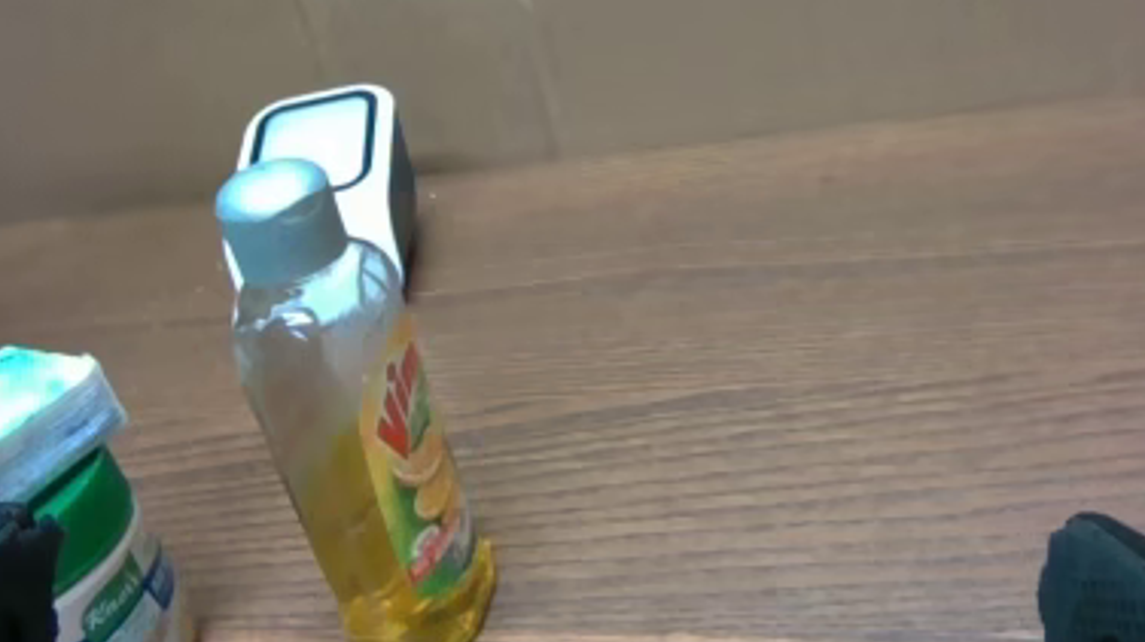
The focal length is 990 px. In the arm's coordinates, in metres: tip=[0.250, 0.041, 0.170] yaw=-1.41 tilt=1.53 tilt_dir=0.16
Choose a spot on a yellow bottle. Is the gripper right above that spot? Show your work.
Yellow bottle: at (354, 430)
Where the gripper would land: below the picture
Error right in the picture ≈ -0.082 m
Error up in the picture ≈ 0.149 m
Picture right, in the arm's axes = (cos(yaw), sin(yaw)) = (cos(-1.41), sin(-1.41)) = (0.160, -0.987)
Picture up, in the arm's axes = (-sin(yaw), cos(yaw)) = (0.987, 0.160)
Move = error right × picture right + error up × picture up = -0.082 × (0.160, -0.987) + 0.149 × (0.987, 0.160) = (0.134, 0.105) m
Target = tip + move = (0.250, 0.041) + (0.134, 0.105) = (0.384, 0.146) m
Distance to move = √(0.134² + 0.105²) = 0.170 m
Lined up (within 0.02 m)? 0.170 ≥ 0.02, so no
